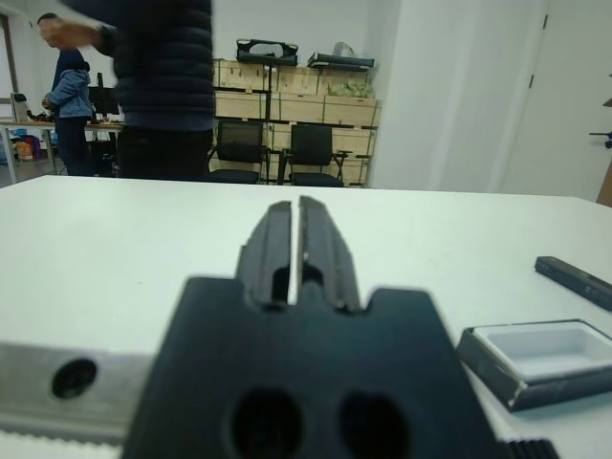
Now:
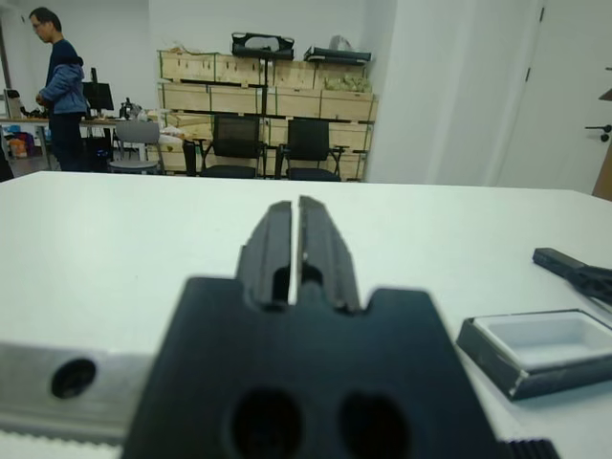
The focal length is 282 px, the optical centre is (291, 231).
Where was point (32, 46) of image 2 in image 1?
[40, 51]
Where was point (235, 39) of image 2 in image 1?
[240, 45]
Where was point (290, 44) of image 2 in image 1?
[294, 50]
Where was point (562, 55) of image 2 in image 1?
[566, 62]
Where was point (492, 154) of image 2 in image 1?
[496, 160]
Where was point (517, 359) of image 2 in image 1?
[517, 370]
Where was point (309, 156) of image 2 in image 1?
[312, 161]
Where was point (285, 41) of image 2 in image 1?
[289, 47]
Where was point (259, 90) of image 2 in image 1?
[263, 95]
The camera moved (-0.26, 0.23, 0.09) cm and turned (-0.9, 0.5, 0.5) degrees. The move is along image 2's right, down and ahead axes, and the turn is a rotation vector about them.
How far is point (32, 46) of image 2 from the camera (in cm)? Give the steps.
Match in image 1: (40, 51)
Lens distortion: too large to triangulate
Depth ≈ 349.4 cm
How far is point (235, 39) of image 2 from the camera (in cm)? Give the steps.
Match in image 1: (240, 45)
Lens distortion: small
With the camera's turn undone = (240, 45) rotated by (0.9, -0.5, -0.5) degrees = (235, 39)
Disparity in x = 235 − 235 = 0 px, too small to triangulate
Depth ≈ 309.2 cm
